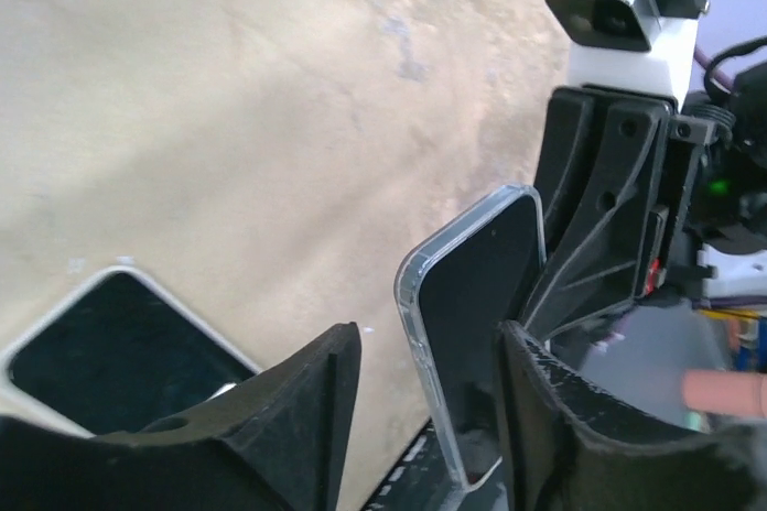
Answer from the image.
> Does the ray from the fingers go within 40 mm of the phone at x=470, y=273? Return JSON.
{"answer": true}
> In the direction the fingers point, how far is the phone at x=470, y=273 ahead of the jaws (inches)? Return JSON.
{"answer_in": 1.2}
